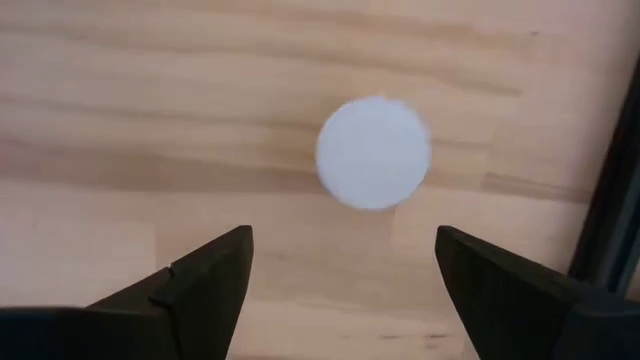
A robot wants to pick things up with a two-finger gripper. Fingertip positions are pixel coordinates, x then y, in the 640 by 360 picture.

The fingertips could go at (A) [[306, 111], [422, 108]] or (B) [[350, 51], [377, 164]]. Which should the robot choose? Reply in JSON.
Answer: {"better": "A", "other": "finger_hits_object"}

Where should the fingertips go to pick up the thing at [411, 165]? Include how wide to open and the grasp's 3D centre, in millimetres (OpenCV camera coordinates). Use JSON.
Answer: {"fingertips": [[315, 194], [418, 97]], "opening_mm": 68, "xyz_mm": [23, -17, 159]}

